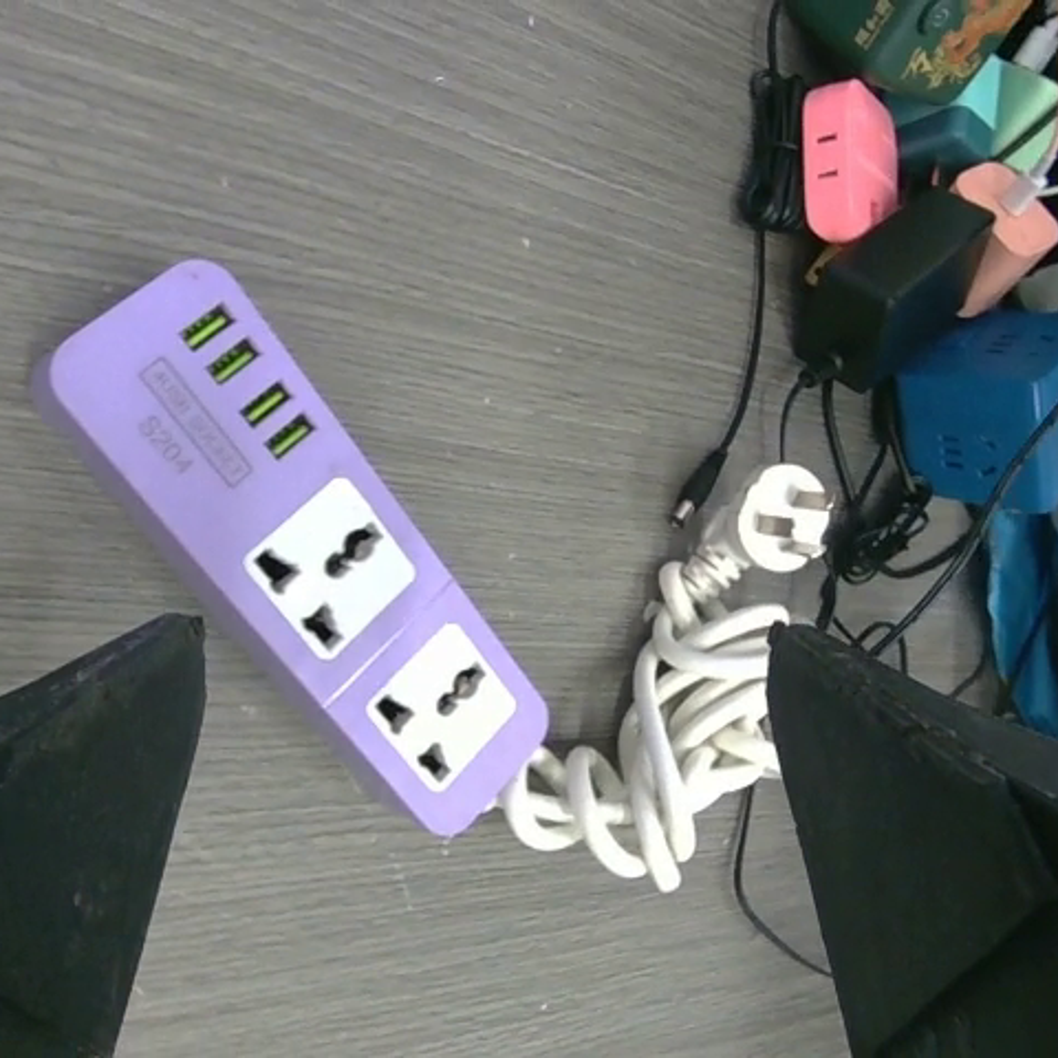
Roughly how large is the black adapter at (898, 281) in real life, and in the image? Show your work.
True span ≈ 8.4 cm
Endpoints: (801, 358), (987, 212)
Apparent span = √((987 − 801)² + (358 − 212)²) = 236 px
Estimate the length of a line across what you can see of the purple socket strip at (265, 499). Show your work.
True span ≈ 15.6 cm
Endpoints: (108, 311), (503, 783)
Apparent span = √((503 − 108)² + (783 − 311)²) = 615 px
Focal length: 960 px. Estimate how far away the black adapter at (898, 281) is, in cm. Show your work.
Distance = focal length × true span ÷ apparent span = 960 × 8.4 ÷ 236 = 34.2 cm
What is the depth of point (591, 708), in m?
0.32
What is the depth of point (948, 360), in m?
0.38
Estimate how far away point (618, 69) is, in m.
0.32
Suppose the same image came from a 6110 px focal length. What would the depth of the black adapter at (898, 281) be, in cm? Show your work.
Distance = focal length × true span ÷ apparent span = 6110 × 8.4 ÷ 236 = 217.5 cm
